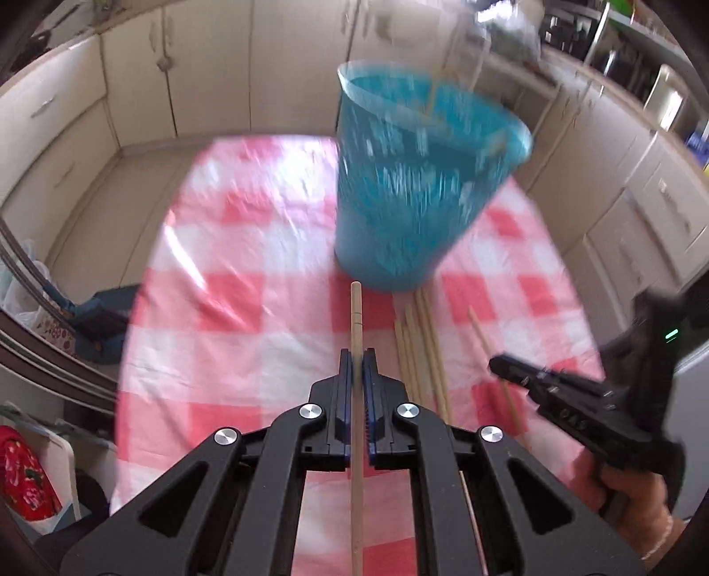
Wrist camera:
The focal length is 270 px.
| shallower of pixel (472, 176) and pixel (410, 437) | pixel (410, 437) |
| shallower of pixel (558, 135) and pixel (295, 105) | pixel (558, 135) |
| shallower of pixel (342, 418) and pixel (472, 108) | pixel (342, 418) |
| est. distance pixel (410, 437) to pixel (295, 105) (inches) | 46.1 |
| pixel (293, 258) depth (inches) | 9.6 |
